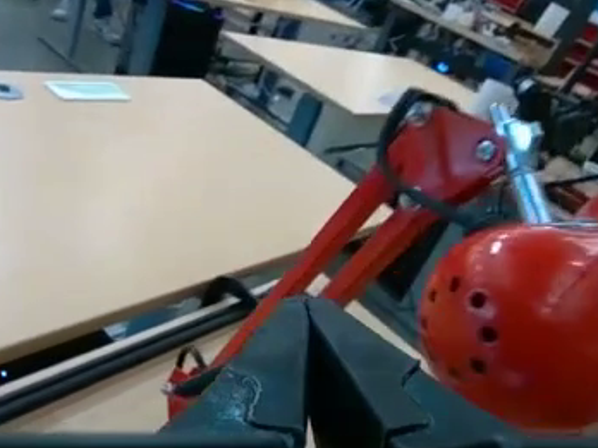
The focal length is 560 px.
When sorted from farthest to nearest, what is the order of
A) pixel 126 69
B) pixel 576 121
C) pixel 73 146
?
pixel 126 69 → pixel 576 121 → pixel 73 146

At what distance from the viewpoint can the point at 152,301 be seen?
0.755m

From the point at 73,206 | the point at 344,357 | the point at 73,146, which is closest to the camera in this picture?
the point at 344,357

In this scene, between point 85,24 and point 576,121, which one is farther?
point 85,24

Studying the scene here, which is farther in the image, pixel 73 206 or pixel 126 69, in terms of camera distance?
pixel 126 69

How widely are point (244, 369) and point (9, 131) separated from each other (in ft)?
3.472

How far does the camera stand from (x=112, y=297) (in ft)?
2.363

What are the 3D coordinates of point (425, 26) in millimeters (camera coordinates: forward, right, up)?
(4910, 1081, 1712)

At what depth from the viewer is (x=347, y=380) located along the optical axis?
73mm

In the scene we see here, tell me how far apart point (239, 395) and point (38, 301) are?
2.226 feet

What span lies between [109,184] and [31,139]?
0.177 meters

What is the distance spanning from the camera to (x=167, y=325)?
0.728 meters

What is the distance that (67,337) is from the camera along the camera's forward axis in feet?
2.133

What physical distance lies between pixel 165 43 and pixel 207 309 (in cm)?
274.0

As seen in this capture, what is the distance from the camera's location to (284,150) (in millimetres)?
1457

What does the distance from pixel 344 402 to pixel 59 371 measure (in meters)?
0.599

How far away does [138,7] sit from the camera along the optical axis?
342.0 cm

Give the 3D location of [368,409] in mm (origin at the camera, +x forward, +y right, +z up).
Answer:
(66, 8, -22)

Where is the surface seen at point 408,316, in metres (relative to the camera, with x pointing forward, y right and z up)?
(2.516, 0.479, -0.414)

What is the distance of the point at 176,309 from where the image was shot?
2.692ft

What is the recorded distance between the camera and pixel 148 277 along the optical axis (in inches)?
31.09

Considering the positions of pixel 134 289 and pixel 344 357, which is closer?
pixel 344 357

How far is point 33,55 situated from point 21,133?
2.819 m
